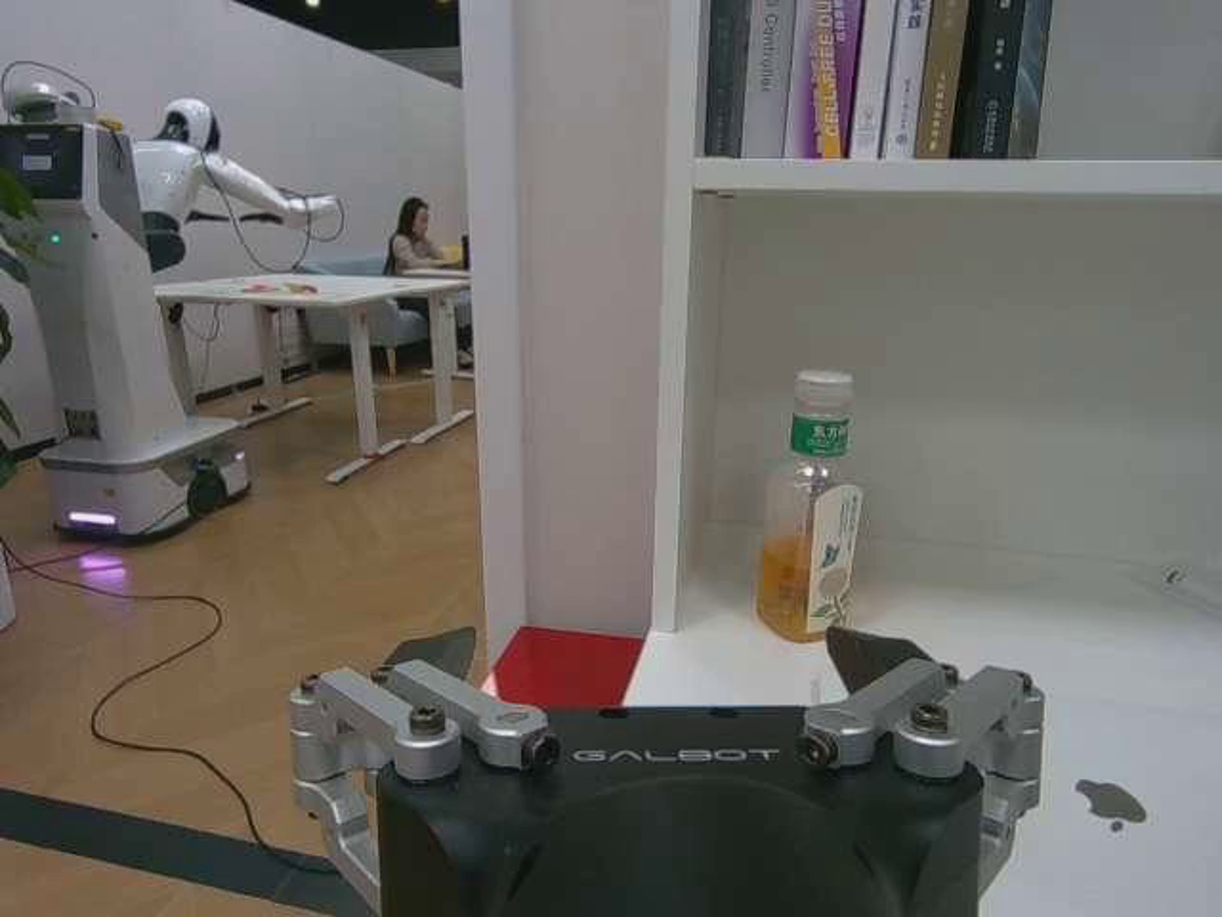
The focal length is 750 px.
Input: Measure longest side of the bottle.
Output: Maybe 204 millimetres.
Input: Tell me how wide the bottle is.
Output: About 66 millimetres, judging by the image.
